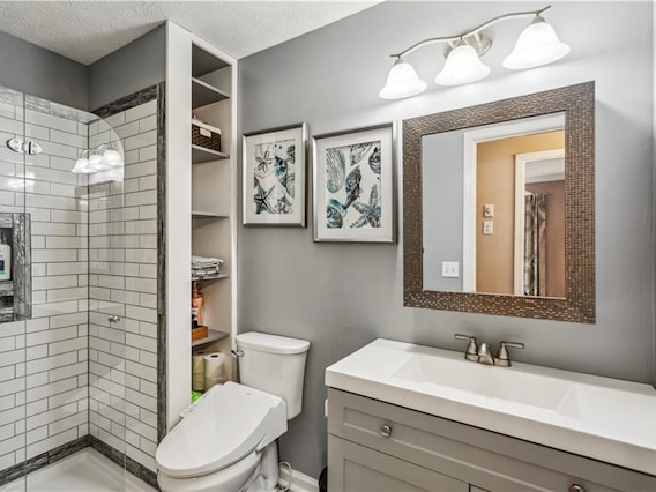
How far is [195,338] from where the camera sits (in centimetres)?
193

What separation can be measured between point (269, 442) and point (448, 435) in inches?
36.3

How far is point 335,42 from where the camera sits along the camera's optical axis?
176 centimetres

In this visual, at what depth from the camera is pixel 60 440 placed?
1936 millimetres

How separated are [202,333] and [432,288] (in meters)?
1.30

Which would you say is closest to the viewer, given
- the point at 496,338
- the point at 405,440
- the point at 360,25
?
the point at 405,440

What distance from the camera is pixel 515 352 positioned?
1358 millimetres

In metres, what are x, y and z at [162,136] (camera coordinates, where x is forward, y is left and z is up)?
(1.74, 0.85, 0.56)

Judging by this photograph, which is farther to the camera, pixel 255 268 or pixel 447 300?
pixel 255 268

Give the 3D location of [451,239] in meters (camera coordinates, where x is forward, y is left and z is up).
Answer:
(1.48, -0.51, 0.03)

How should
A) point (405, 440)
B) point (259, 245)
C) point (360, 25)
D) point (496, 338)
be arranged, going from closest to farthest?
point (405, 440)
point (496, 338)
point (360, 25)
point (259, 245)

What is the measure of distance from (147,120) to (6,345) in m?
1.38

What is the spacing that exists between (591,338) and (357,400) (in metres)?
0.83

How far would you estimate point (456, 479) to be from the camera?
104 cm

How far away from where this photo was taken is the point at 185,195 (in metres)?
1.80

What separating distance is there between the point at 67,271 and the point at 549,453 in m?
2.33

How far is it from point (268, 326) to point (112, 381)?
3.16 ft

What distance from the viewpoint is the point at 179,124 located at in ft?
5.81

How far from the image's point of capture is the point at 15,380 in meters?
1.76

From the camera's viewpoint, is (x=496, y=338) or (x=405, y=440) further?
(x=496, y=338)

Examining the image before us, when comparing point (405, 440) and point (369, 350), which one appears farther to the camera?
point (369, 350)

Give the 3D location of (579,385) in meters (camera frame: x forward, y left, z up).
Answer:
(1.16, -0.80, -0.45)

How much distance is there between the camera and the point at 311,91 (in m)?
1.83
